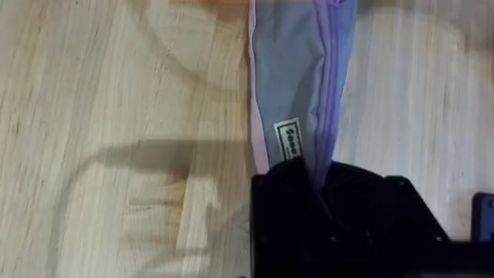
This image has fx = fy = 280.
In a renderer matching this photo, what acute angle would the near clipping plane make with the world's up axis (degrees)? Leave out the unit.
79

